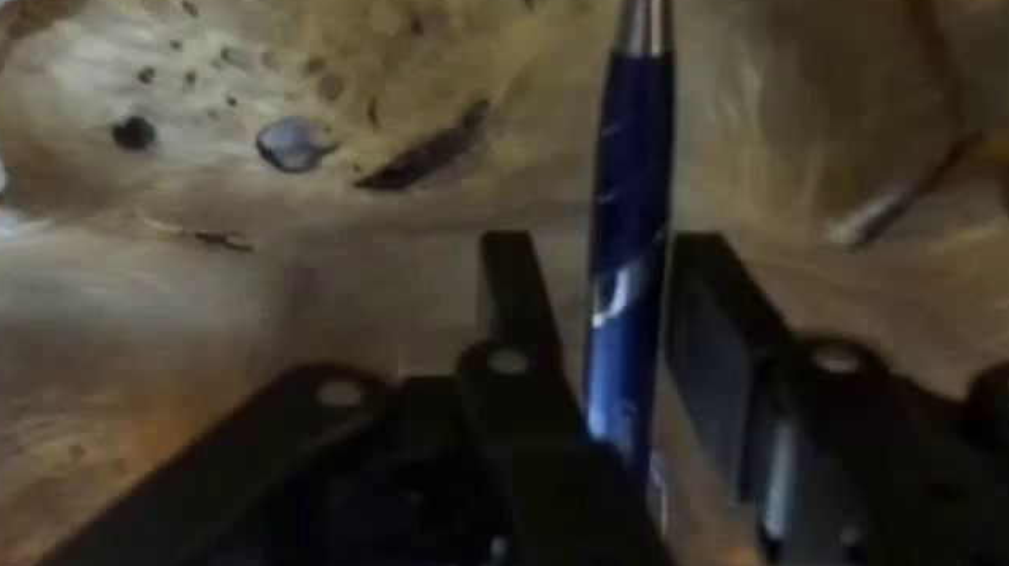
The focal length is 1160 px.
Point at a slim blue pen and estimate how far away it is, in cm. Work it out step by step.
Pixel: (636, 133)
Opposite edges: (593, 204), (670, 210)
Apparent size = √((670 − 593)² + (210 − 204)²) = 77 px
True size ≈ 1.0 cm
Distance = focal length × true size / apparent size = 1160 × 1.0 / 77 = 15.1 cm
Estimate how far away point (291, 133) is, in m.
0.172
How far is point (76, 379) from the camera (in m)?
0.217
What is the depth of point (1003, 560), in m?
0.089
